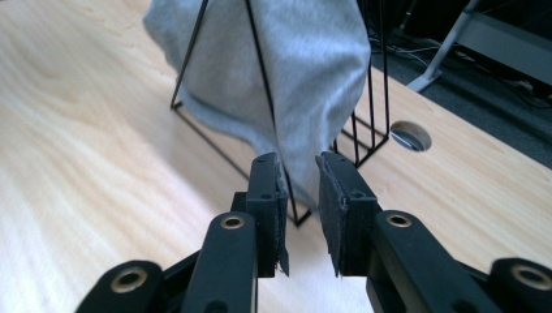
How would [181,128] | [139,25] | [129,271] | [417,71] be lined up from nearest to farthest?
[129,271] → [181,128] → [139,25] → [417,71]

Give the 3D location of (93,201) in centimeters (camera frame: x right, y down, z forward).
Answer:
(-15.4, 3.8, 23.7)

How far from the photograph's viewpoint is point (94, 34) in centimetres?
38.7

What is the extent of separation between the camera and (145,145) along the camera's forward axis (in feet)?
0.917

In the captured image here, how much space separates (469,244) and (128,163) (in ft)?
1.067

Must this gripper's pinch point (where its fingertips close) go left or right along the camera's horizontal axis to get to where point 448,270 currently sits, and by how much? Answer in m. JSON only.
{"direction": "right", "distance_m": 0.024}

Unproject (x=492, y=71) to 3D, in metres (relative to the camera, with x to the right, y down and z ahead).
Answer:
(1.269, -0.497, 1.640)

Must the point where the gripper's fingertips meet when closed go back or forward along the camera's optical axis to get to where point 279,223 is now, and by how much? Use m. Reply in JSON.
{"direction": "back", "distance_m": 0.033}

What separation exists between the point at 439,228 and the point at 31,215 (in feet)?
1.151

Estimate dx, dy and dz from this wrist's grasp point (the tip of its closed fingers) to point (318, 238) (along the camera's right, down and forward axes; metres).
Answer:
(0.028, 0.063, 0.128)

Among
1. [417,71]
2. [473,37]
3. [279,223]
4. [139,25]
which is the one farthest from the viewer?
[417,71]

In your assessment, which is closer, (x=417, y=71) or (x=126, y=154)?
(x=126, y=154)

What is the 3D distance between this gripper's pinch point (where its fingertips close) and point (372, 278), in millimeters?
49

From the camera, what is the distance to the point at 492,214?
283 millimetres

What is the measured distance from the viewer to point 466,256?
0.251m

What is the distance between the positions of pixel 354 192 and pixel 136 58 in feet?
1.239

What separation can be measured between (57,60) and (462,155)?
0.500 m

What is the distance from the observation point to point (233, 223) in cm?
7.1

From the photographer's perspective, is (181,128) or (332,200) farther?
(181,128)

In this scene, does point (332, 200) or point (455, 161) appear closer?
point (332, 200)

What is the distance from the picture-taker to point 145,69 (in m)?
0.352

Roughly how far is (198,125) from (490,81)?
1.909m

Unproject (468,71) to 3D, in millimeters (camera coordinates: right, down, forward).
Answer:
(1144, -505, 1667)

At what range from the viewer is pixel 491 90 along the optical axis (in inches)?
61.61

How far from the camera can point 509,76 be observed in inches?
63.01

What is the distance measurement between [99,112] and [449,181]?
381 mm

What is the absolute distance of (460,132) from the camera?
35.2cm
